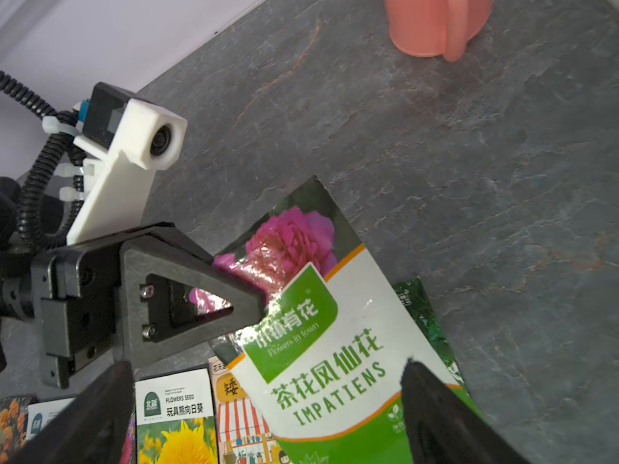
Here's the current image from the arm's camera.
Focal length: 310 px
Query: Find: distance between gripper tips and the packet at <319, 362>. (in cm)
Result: 6.9
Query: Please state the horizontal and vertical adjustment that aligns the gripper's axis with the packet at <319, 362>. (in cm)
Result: 2.6 to the right / 4.6 down
